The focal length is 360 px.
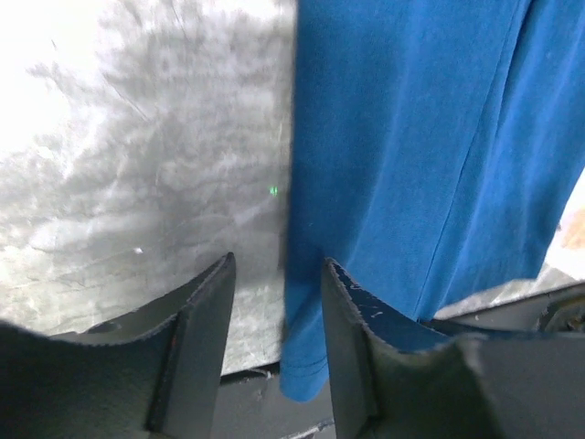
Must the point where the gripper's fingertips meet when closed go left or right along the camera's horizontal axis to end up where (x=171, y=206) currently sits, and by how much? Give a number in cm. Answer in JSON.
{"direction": "left", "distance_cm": 3.7}

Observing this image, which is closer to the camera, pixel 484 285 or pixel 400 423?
pixel 400 423

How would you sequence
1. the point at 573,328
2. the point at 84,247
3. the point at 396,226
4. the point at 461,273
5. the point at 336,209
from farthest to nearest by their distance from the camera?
the point at 573,328
the point at 461,273
the point at 396,226
the point at 336,209
the point at 84,247

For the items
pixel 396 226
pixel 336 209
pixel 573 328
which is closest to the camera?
pixel 336 209

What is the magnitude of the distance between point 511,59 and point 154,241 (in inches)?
6.92

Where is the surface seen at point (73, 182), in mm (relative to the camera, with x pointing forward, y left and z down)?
(110, 68, -12)

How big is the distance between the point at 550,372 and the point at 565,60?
20.6cm

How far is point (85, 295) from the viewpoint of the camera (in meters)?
0.13

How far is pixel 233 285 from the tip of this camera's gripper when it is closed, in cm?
2.0

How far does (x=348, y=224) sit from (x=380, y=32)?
3.04 inches

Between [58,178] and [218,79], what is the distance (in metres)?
0.06

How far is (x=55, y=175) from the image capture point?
10.7 cm

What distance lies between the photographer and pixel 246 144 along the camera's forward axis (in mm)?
130

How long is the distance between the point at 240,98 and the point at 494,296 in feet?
0.86

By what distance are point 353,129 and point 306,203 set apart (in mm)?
35

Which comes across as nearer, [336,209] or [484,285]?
[336,209]

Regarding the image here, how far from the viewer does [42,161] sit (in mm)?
104

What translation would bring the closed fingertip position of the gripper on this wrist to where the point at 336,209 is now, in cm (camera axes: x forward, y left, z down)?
(0.6, -2.6, -2.3)

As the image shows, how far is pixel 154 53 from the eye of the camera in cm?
10.3

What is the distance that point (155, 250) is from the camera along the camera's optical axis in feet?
0.44

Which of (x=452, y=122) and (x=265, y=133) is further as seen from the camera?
(x=452, y=122)

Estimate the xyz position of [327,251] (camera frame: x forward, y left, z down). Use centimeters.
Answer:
(16.4, -1.7, 1.3)

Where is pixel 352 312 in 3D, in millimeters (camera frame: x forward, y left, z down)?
(88, -15, 22)

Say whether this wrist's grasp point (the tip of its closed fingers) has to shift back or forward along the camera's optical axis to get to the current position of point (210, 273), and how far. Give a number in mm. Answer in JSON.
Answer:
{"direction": "back", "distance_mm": 32}

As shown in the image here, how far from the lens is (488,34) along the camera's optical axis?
14.8 centimetres

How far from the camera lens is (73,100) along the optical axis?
3.95 inches

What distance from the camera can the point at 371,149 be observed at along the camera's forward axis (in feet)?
0.48
